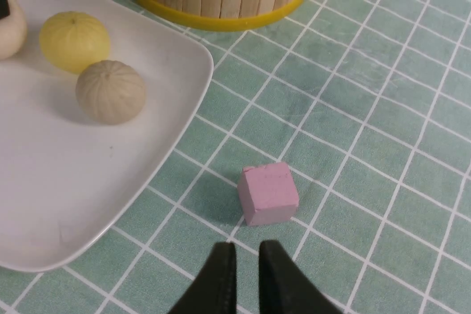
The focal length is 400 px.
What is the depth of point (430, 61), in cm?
37.7
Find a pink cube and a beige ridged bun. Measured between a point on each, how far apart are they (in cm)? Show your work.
Pink cube: at (267, 194), depth ≈ 25.9 cm
Beige ridged bun: at (110, 91), depth ≈ 28.4 cm
Gap across the image ≈ 12.8 cm
Depth gap = 28.4 - 25.9 = 2.5 cm
Total distance = sqrt(gap across the image^2 + depth gap^2) = sqrt(12.8^2 + 2.5^2) = 13.0 cm
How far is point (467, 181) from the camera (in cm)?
31.9
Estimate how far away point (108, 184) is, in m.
0.286
